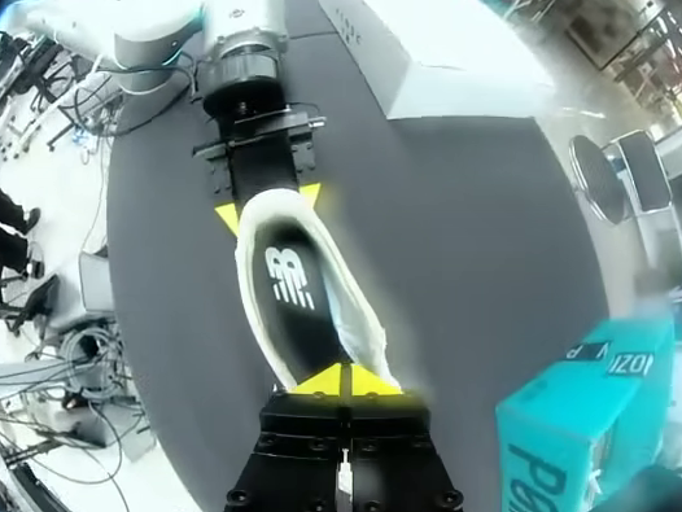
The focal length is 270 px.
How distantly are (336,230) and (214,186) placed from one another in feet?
0.43

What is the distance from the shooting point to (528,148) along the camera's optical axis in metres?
0.34

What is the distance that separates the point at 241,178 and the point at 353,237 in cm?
13.6

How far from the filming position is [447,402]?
0.842 ft

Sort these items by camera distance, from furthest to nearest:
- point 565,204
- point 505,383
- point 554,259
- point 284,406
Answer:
point 565,204 → point 554,259 → point 505,383 → point 284,406

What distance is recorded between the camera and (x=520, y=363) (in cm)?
27.3

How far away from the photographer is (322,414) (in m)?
0.07

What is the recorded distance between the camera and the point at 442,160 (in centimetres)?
31.6

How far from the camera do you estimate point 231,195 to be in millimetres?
243

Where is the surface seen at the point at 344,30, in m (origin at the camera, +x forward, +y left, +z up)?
(0.330, -0.001, 0.365)

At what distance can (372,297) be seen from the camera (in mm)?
272

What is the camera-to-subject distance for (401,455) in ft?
0.20

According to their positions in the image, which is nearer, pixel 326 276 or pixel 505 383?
pixel 326 276

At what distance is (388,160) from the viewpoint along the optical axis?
1.004 feet

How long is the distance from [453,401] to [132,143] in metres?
0.54

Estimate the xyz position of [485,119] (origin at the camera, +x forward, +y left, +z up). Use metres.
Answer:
(0.343, -0.221, 0.214)

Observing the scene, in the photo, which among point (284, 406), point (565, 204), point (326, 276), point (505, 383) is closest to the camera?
point (284, 406)

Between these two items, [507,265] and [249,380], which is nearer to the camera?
[249,380]

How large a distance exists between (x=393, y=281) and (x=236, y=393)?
200mm

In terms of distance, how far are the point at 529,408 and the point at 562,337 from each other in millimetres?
144

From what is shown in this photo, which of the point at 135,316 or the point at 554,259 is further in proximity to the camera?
the point at 554,259

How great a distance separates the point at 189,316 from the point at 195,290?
28 millimetres

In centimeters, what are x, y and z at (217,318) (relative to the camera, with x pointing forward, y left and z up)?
(25.2, 12.5, -6.2)
